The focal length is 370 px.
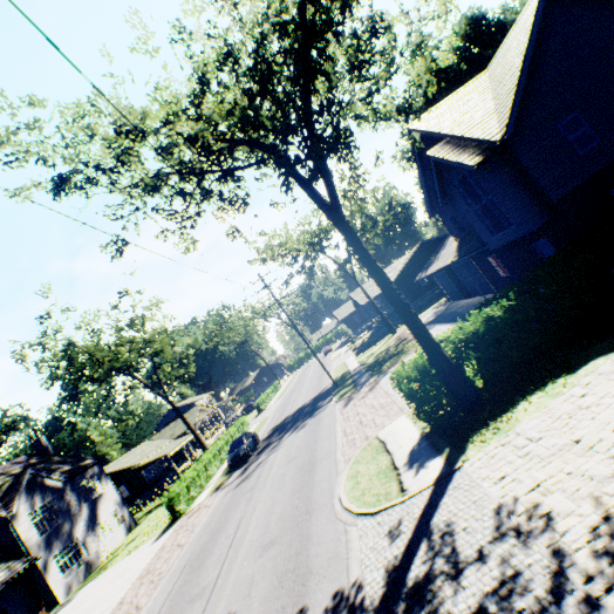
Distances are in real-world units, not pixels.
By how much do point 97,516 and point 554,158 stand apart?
40.6m

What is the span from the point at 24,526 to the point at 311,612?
28.4 metres

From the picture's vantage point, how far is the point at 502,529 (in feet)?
22.0

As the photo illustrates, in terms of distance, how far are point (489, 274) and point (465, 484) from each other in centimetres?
1907

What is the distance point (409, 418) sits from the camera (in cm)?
1430

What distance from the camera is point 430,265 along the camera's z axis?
108 ft

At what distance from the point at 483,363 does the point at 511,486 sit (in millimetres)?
5054

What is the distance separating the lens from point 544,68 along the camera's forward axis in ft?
51.4

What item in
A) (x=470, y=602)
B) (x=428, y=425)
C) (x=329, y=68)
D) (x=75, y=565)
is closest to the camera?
(x=470, y=602)

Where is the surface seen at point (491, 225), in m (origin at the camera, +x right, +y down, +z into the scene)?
(9.25, -4.08, 18.52)

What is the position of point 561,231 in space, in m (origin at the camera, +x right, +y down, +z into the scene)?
(11.07, -3.28, 16.04)

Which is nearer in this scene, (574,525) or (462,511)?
(574,525)

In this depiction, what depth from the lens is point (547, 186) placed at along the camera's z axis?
15.4m

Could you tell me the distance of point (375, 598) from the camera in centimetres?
717

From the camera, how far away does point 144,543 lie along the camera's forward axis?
25.9m

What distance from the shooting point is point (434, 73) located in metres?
48.1

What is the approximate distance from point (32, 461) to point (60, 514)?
7.99 meters

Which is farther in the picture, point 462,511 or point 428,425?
point 428,425

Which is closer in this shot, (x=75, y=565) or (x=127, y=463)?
(x=75, y=565)

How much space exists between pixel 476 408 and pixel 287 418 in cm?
2544

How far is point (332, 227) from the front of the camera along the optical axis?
4036 centimetres

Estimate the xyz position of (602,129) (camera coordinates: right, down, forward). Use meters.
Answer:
(12.41, -7.43, 15.39)

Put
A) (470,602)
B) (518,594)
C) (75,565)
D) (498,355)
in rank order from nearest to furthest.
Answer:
1. (518,594)
2. (470,602)
3. (498,355)
4. (75,565)
